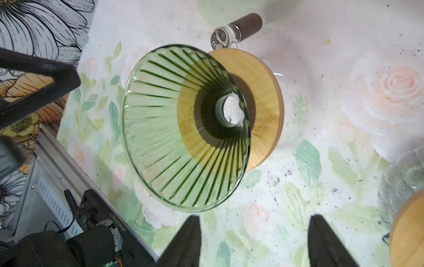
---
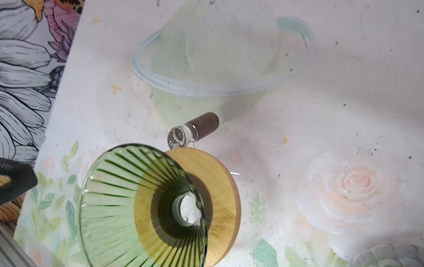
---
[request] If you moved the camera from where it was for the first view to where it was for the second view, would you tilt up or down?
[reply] up
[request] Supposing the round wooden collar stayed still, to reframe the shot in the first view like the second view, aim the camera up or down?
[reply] up
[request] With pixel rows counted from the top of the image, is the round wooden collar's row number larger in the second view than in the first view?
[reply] yes
